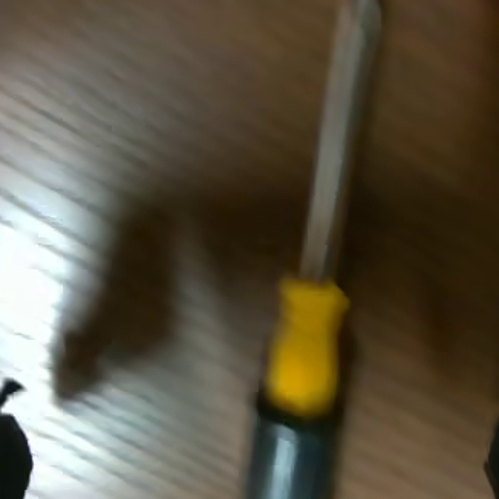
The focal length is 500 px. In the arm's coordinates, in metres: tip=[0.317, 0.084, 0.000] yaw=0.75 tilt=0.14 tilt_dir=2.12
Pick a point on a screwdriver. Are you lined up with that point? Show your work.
Screwdriver: pixel (305, 345)
Spot straight below the gripper: (252, 449)
Offset right in the picture ≈ 0.010 m
Offset up in the picture ≈ 0.022 m
Picture right, in the arm's axes = (cos(yaw), sin(yaw)) = (cos(0.75), sin(0.75)) = (0.732, 0.682)
Picture up, in the arm's axes = (-sin(yaw), cos(yaw)) = (-0.682, 0.732)
Move = offset right * picture right + offset up * picture up = 0.010 * (0.732, 0.682) + 0.022 * (-0.682, 0.732) = (-0.008, 0.023) m
Goal = tip + move = (0.317, 0.084) + (-0.008, 0.023) = (0.309, 0.107) m
Distance to move = sqrt((-0.008)^2 + 0.023^2) = 0.024 m
Lined up (within 0.02 m)? 0.024 >= 0.02, so no
